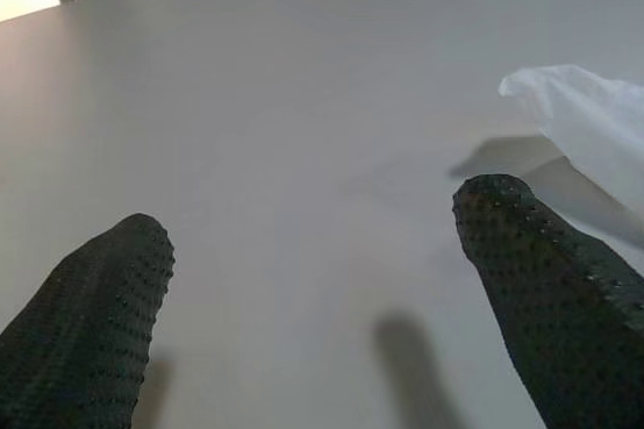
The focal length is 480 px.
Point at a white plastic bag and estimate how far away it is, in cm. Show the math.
Position in the image: (591, 114)
Edges: (568, 157), (625, 83)
Span in pixels = sqrt((625 - 568)^2 + (157 - 83)^2) = 93 px
Physical span: about 3.3 cm
Depth = focal length * physical span / span in pixels = 480 * 3.3 / 93 = 17.0 cm
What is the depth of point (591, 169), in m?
0.159
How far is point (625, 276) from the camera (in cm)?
6.3
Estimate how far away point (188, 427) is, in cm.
11.7
